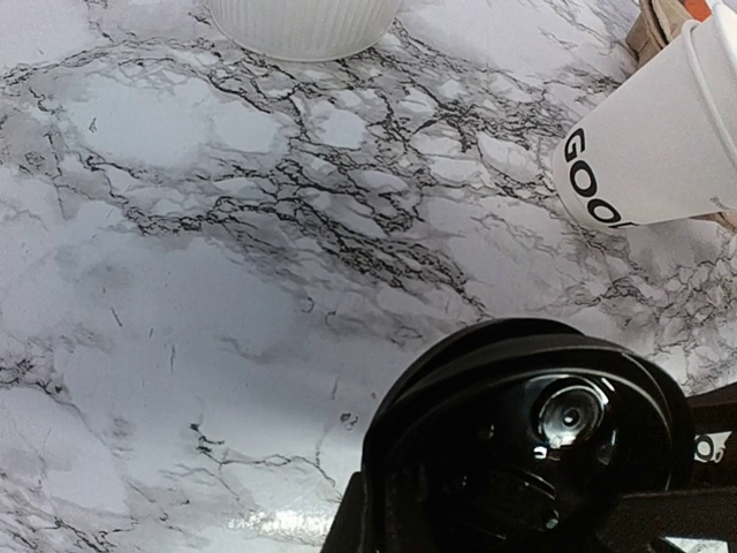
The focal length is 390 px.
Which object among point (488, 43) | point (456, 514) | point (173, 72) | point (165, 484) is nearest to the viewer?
point (456, 514)

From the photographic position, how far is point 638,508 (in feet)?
0.228

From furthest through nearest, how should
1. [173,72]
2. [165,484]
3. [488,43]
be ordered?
[488,43] → [173,72] → [165,484]

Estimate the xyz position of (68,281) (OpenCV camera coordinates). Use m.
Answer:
(-0.132, -0.001, 0.132)

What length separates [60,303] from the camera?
130 mm

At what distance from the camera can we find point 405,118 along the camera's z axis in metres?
0.180

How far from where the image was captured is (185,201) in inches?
5.89

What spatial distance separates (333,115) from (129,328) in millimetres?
131

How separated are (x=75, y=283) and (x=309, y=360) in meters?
0.109

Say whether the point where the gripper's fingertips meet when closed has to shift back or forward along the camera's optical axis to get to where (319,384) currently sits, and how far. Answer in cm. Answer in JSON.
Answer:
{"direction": "forward", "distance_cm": 6.2}

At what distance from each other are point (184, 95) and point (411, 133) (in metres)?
0.112

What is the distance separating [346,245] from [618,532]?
144mm

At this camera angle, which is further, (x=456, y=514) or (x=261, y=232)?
(x=261, y=232)

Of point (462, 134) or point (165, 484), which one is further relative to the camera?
point (462, 134)

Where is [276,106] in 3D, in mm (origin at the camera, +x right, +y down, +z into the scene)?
(-46, -83, 165)

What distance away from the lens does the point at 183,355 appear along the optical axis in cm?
14.3

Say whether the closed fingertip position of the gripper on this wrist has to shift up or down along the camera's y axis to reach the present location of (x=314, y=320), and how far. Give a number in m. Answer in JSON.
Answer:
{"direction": "up", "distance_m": 0.038}

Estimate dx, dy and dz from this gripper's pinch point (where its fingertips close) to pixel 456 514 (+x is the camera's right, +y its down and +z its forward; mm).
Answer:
(21, 11, 0)

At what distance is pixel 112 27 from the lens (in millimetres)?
146

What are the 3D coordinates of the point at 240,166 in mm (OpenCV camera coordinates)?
(-59, -51, 157)

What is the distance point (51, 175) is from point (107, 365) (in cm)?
9.3

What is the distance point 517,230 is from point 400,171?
2.65 inches

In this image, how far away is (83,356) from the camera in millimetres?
131

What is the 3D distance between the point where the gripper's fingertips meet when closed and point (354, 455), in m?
0.066

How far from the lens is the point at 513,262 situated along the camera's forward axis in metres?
0.186

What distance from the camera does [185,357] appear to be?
0.143 metres

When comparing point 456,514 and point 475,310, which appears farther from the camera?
point 475,310
